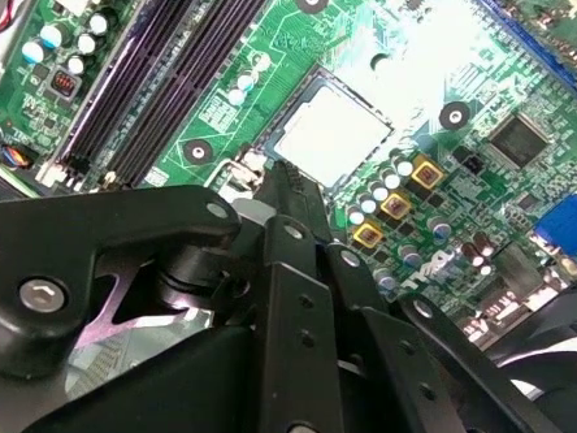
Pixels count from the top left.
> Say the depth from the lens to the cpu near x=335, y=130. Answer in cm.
Approx. 21.0 centimetres.
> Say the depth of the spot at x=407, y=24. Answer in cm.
Approx. 19.6 centimetres.
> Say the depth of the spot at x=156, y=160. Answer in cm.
Approx. 21.6 centimetres.
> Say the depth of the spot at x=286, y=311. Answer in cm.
Approx. 8.9 centimetres.
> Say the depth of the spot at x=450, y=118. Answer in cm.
Approx. 21.5 centimetres.
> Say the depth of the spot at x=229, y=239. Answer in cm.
Approx. 11.4 centimetres.
